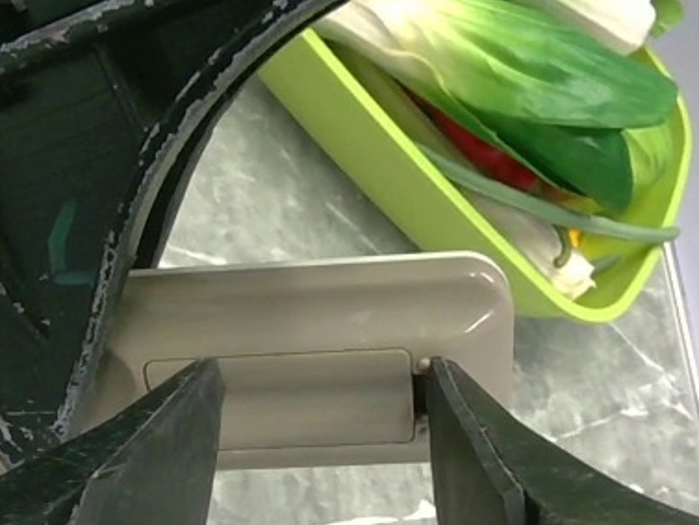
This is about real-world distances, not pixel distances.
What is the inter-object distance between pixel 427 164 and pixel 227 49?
0.997 feet

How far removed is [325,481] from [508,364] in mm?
270

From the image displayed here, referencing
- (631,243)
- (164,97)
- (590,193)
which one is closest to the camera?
(164,97)

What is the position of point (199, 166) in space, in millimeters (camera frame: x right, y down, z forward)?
(-87, -55, 423)

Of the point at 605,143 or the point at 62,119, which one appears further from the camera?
the point at 605,143

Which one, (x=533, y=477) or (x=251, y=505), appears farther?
(x=251, y=505)

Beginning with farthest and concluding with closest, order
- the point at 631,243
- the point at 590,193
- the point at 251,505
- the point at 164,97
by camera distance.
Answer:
the point at 631,243
the point at 590,193
the point at 251,505
the point at 164,97

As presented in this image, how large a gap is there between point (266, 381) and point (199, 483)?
28 millimetres

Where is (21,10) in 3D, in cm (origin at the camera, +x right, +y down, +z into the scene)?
(-4.9, -3.8, 11.0)

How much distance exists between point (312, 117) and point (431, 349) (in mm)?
317

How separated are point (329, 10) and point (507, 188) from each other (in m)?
0.318

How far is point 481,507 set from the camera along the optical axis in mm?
85

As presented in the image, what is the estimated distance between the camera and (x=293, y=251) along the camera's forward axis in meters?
0.440

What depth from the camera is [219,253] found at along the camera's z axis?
0.412m

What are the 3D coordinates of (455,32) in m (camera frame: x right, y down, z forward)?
(0.056, -0.121, 0.388)

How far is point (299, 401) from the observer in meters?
0.152

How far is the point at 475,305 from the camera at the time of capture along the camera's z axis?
0.491 feet

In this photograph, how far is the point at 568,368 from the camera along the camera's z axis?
0.536 metres

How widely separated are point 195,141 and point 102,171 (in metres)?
0.034

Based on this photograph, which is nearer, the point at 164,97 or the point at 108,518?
the point at 108,518

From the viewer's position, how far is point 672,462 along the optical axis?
0.566 meters

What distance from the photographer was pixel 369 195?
0.468 metres

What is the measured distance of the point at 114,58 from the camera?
114 millimetres
